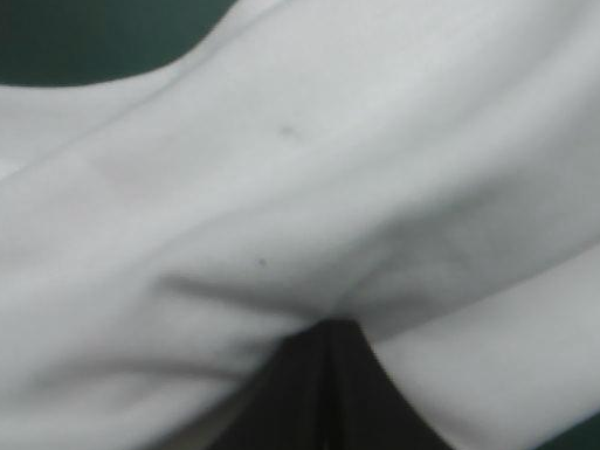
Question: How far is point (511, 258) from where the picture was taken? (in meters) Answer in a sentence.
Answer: Point (511, 258) appears at a camera distance of 0.119 m.

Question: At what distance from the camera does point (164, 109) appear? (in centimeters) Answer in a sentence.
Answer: The range from the camera to point (164, 109) is 11.5 cm.

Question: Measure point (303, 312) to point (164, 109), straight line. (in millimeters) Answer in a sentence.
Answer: Measured point to point, point (303, 312) and point (164, 109) are 49 mm apart.

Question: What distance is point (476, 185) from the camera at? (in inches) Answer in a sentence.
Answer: Point (476, 185) appears at a camera distance of 4.3 in.

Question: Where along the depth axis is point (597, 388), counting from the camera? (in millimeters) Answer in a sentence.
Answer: The distance from the camera to point (597, 388) is 127 mm.

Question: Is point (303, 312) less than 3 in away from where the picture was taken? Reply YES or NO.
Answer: NO.

